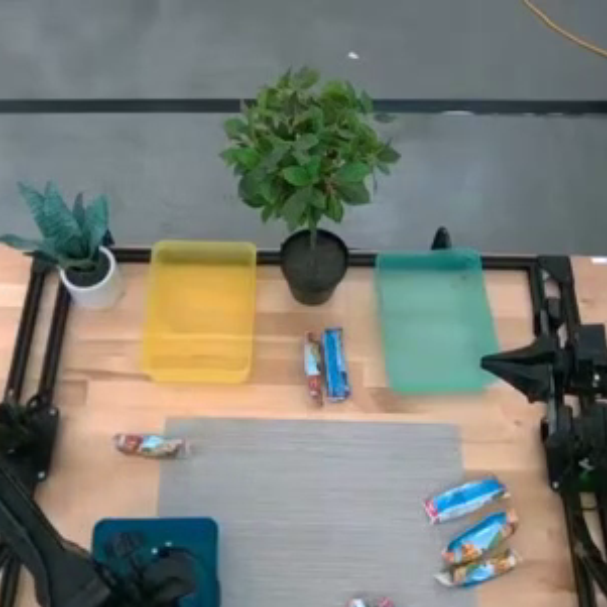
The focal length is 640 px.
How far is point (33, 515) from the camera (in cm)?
63.6
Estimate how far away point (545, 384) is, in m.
0.742
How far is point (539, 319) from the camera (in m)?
0.840
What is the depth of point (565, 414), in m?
0.722
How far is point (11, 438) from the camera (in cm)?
90.4
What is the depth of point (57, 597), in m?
0.630
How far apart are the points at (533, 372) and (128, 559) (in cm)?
55.2
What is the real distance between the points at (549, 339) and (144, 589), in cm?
56.9
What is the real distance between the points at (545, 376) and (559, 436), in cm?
7.1
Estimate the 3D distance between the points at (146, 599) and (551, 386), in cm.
54.0
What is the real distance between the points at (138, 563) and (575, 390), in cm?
58.4
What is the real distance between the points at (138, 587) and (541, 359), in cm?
55.7
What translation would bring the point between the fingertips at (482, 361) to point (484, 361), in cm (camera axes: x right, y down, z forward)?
0.1, 0.0, -0.6
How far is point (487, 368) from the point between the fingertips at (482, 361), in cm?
0.9
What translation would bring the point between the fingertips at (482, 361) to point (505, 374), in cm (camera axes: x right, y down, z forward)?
2.4, 1.5, -0.8
